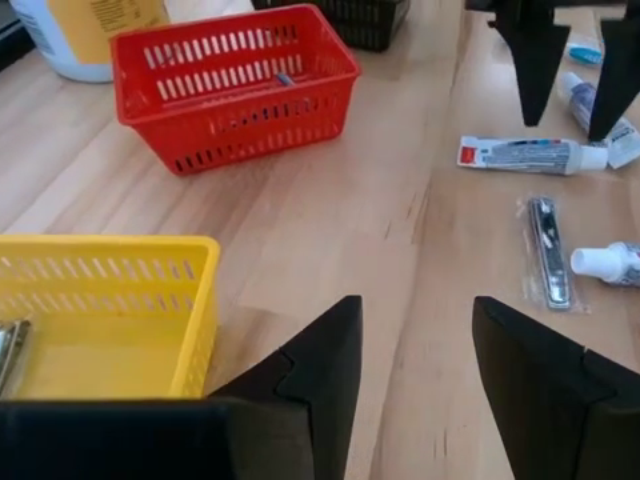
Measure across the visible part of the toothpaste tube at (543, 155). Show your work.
Real size ~ 10.5 cm
Edge pixels: (459, 153), (607, 158)
Size in pixels = sqrt((607 - 459)**2 + (158 - 153)**2) = 148 px
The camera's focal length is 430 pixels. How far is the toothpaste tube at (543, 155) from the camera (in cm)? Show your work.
Distance from the camera = focal length * real size / size in pixels = 430 * 10.5 / 148 = 30.5 cm
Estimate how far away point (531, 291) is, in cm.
25.1
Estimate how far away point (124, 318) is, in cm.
23.0
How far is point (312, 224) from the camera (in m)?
0.278
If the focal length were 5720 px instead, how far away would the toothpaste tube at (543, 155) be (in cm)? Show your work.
Distance from the camera = focal length * real size / size in pixels = 5720 * 10.5 / 148 = 405.8 cm
